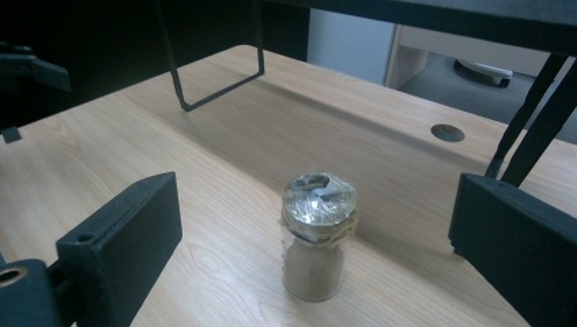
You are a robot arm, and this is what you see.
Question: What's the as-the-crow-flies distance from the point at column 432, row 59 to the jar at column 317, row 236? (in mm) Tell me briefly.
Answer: Around 2503 mm.

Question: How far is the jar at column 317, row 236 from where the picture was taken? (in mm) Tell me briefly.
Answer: About 267 mm from the camera.

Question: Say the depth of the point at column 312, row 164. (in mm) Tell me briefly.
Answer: Its depth is about 519 mm.

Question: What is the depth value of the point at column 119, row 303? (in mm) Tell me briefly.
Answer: The depth is 64 mm.

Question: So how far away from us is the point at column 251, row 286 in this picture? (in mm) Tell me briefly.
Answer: I'd say 346 mm.

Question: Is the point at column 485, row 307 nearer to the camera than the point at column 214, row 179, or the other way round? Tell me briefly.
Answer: The point at column 485, row 307, I think.

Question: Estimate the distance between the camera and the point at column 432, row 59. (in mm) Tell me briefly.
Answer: The depth is 2327 mm.

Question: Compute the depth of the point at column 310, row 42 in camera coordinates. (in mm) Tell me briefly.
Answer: It's about 2028 mm away.

